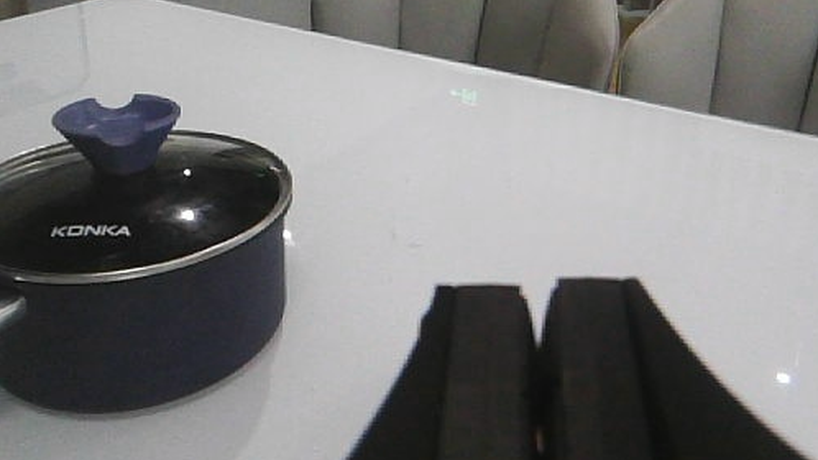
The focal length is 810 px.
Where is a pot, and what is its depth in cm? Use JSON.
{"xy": [142, 289], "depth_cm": 38.5}
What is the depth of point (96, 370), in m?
0.40
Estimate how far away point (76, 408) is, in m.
0.41
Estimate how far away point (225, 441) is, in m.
0.41
